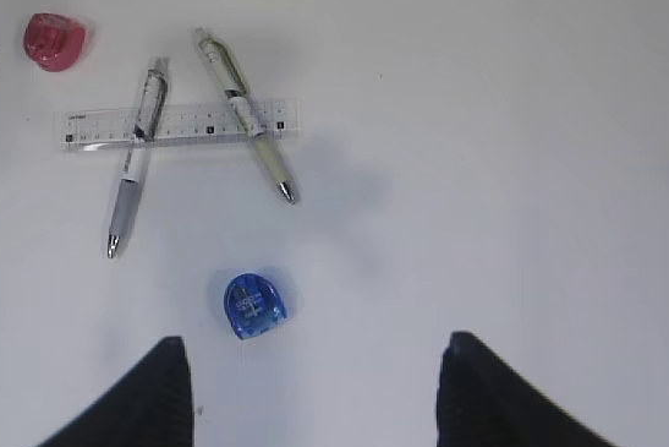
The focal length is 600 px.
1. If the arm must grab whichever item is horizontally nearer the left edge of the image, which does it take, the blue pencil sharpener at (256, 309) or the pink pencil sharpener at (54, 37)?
The pink pencil sharpener.
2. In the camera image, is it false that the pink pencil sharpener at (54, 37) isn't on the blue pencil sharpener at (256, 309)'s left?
Yes.
